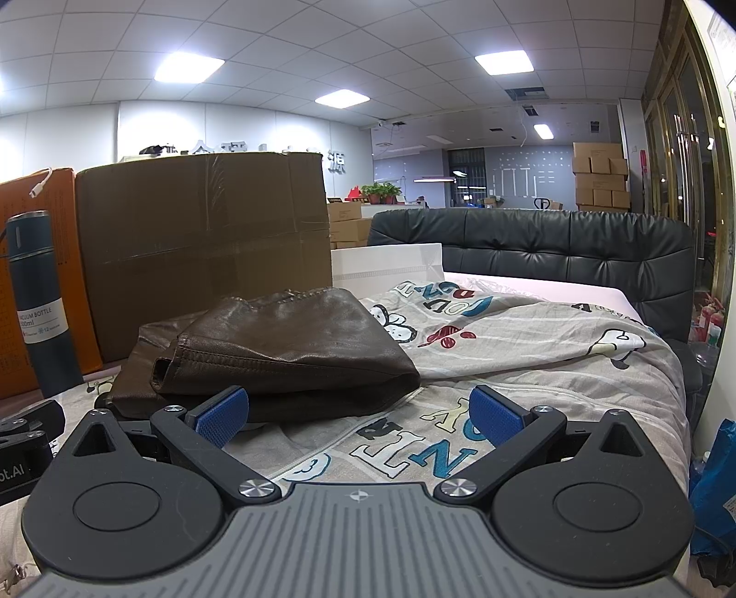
Looking through the camera, the point at (347, 256) is about 2ft away.
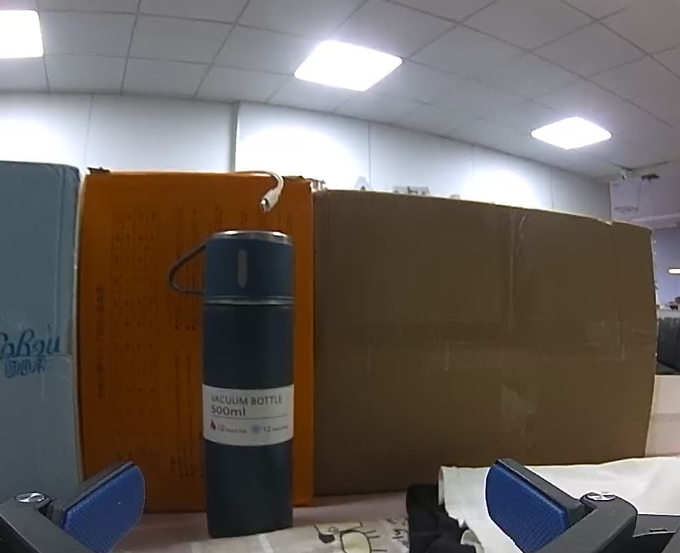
Looking through the camera, the point at (198, 35) is about 10ft away.
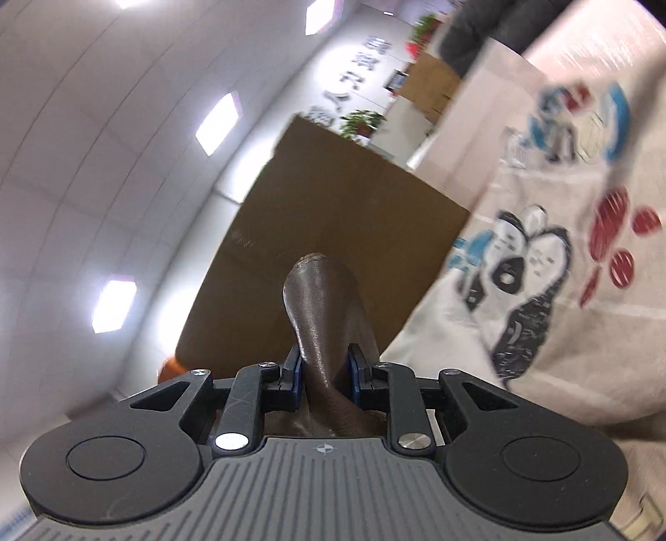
Looking through the camera, the point at (133, 140) is about 6ft away.
